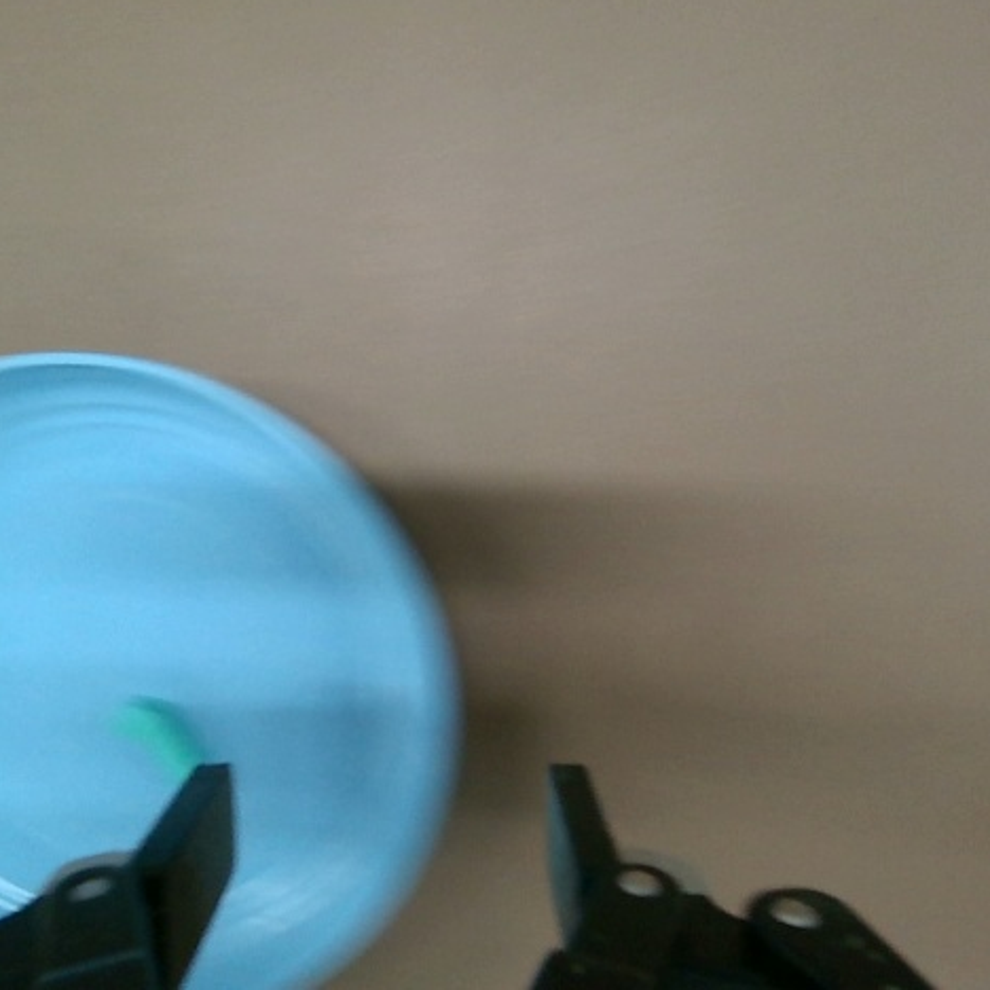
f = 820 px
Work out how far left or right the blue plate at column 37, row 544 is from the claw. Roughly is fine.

Best guess: 11 cm left.

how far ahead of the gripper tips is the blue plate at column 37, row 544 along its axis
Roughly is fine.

Around 8 cm forward.

